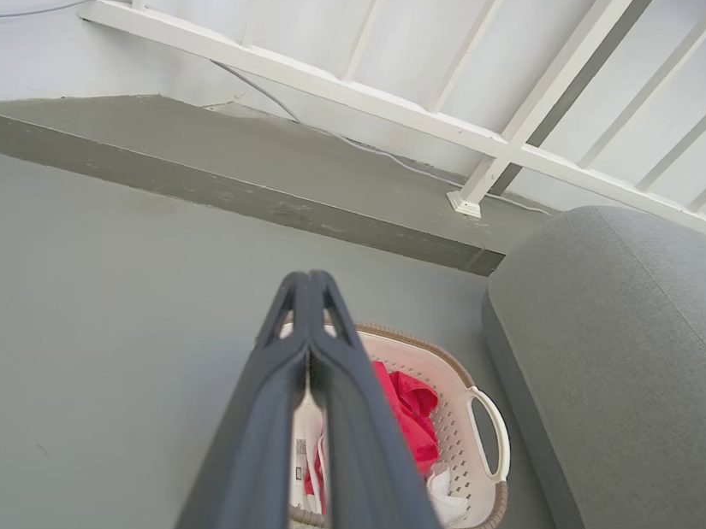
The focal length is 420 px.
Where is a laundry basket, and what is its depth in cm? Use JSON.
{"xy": [409, 355], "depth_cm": 54.2}
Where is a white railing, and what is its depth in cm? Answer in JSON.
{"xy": [127, 17], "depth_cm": 68.5}
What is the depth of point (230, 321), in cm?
63.1
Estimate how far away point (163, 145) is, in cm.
76.4
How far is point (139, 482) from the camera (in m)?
0.45
